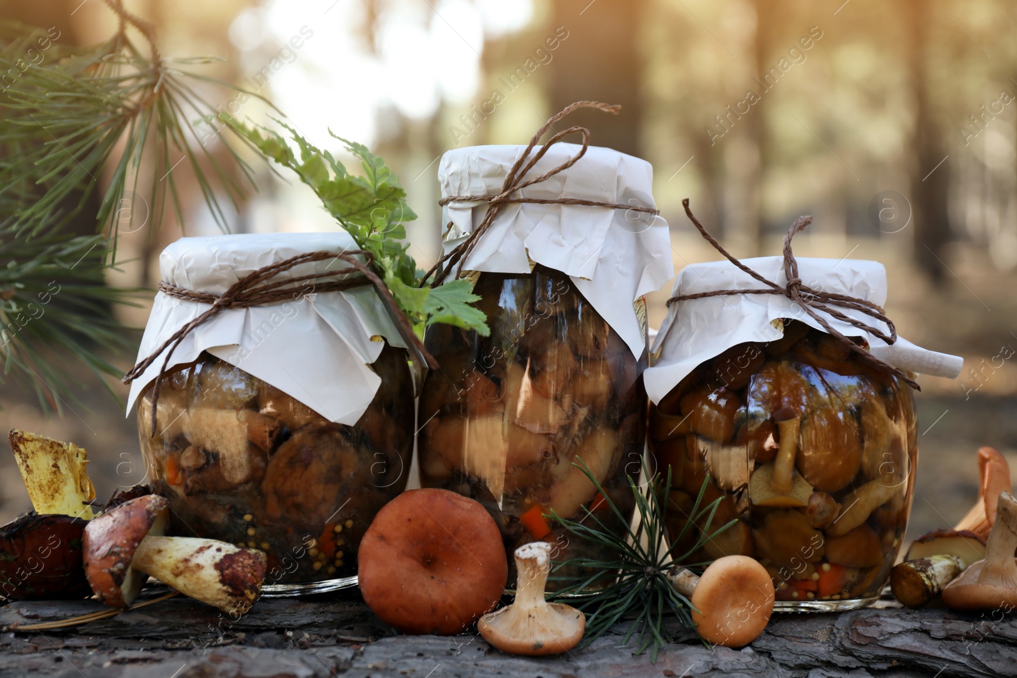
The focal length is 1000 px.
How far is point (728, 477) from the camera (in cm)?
37.0
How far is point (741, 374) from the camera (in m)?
0.374
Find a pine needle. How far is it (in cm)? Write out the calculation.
Location: (633, 567)
Edge pixels: (588, 645), (669, 469)
Apparent span = √((669 - 588)² + (645 - 469)²) = 194 px
Real span ≈ 7.4 cm
Depth = focal length × real span / apparent span = 1000 × 7.4 / 194 = 38.1 cm
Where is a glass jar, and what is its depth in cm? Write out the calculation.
Location: (533, 412)
Edge pixels: (511, 274), (552, 583)
Apparent span = √((552 - 511)² + (583 - 274)²) = 312 px
Real span ≈ 11.8 cm
Depth = focal length × real span / apparent span = 1000 × 11.8 / 312 = 37.8 cm
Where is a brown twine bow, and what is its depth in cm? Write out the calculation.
Location: (278, 293)
Edge pixels: (125, 375), (381, 281)
Apparent span = √((381 - 125)² + (375 - 281)²) = 273 px
Real span ≈ 10.1 cm
Depth = focal length × real span / apparent span = 1000 × 10.1 / 273 = 37.0 cm
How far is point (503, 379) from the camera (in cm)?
37.6
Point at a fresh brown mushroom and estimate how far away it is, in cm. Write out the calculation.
Location: (166, 559)
Edge pixels: (84, 539), (262, 581)
Apparent span = √((262 - 84)² + (581 - 539)²) = 183 px
Real span ≈ 6.3 cm
Depth = focal length × real span / apparent span = 1000 × 6.3 / 183 = 34.4 cm
